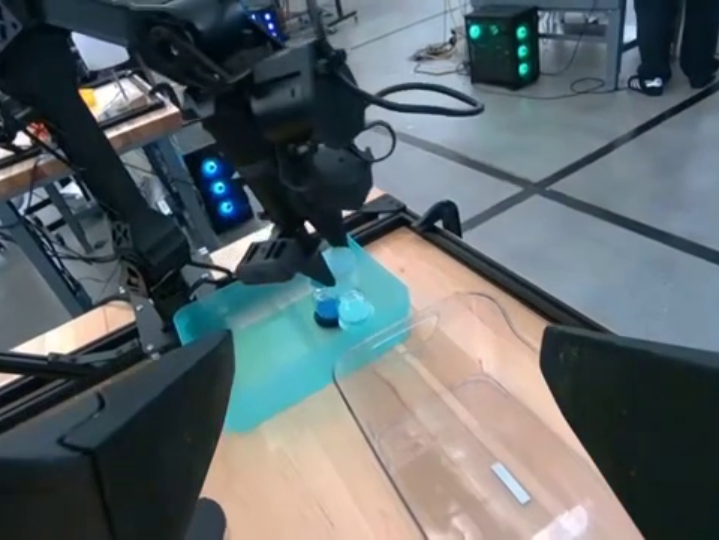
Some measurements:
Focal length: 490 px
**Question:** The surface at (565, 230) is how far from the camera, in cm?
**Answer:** Roughly 203.5 centimetres.

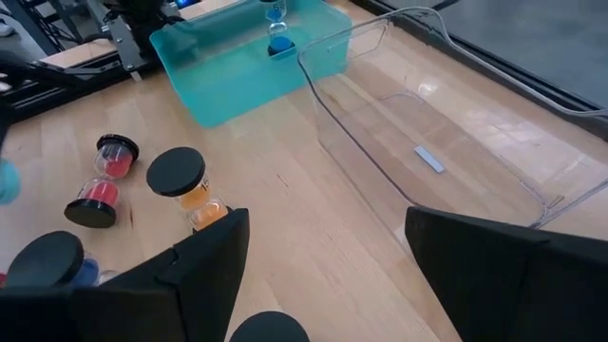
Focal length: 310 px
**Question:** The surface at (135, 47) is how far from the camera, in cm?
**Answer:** Roughly 52.7 centimetres.

